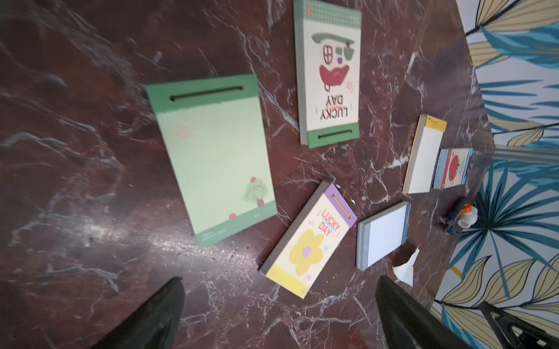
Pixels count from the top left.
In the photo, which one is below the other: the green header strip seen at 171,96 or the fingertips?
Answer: the fingertips
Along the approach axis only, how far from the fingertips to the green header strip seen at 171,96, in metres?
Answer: ~0.099m
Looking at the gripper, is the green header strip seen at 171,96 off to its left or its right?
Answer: left
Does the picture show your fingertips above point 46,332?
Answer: yes
